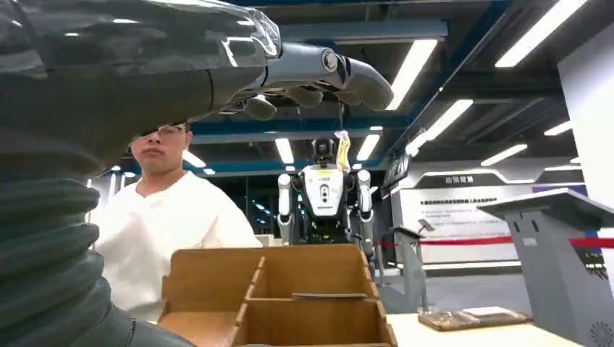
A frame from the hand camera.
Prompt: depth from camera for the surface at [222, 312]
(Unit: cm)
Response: 30.4 cm

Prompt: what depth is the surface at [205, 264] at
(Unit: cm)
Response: 31.1 cm

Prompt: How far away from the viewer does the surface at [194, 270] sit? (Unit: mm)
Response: 310 mm

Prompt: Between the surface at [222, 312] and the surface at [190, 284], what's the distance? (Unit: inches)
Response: 1.6 in

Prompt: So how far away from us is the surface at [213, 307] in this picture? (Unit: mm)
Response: 307 mm

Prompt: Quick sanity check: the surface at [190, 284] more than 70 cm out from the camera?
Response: No

